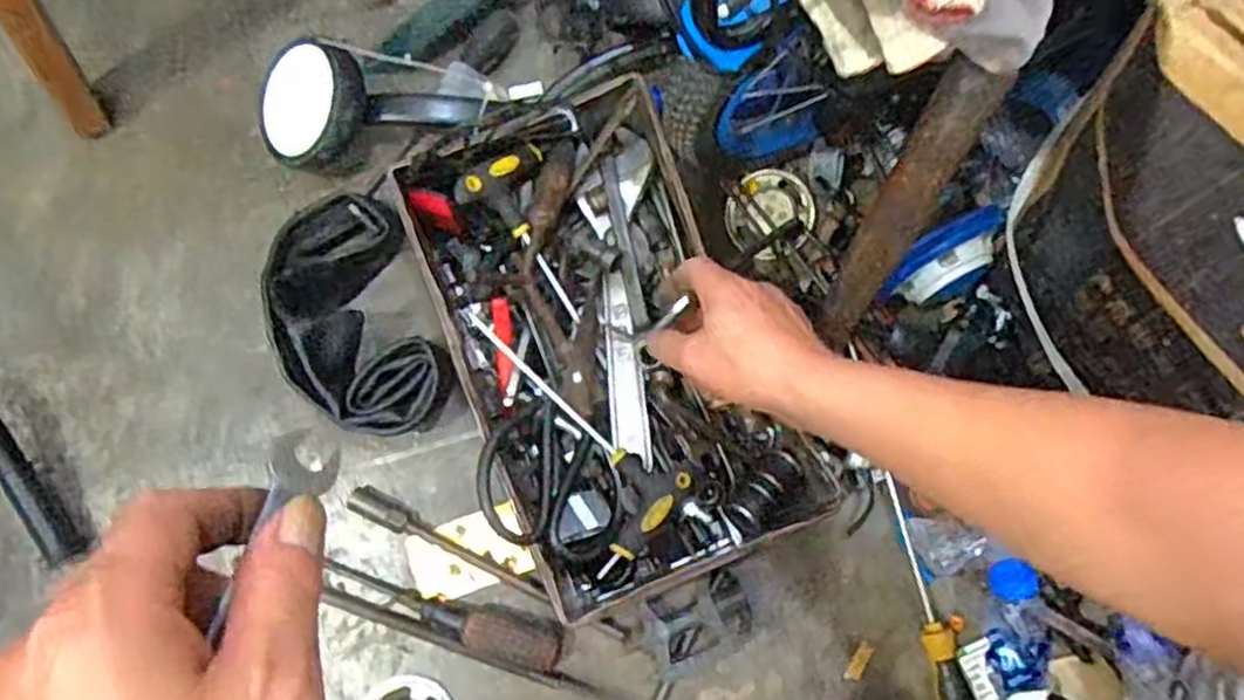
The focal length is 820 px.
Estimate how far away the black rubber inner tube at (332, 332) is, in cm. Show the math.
Edges: (312, 204), (393, 437)
Physical span ≈ 19.9 cm
Span in pixels = √((393 − 312)² + (437 − 204)²) = 247 px
Depth = focal length × physical span / span in pixels = 820 × 19.9 / 247 = 66.1 cm
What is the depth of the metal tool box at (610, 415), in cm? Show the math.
Edges: (488, 120), (704, 572)
Physical span ≈ 39.1 cm
Span in pixels = √((704 − 488)² + (572 − 120)²) = 501 px
Depth = focal length × physical span / span in pixels = 820 × 39.1 / 501 = 64.0 cm
